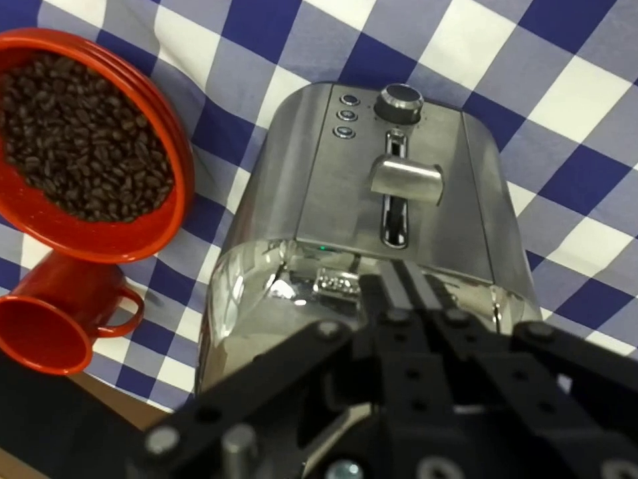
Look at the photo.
the red mug near (80, 293)–the point at (419, 452) distance:
39 centimetres.
the point at (60, 392)–the point at (14, 241) distance:
56 centimetres.
the point at (480, 295)–the point at (484, 362) distance:
9 centimetres.
the point at (597, 85)–the point at (174, 322) distance:
40 centimetres.
camera depth of the red mug near (80, 293):
40 centimetres.
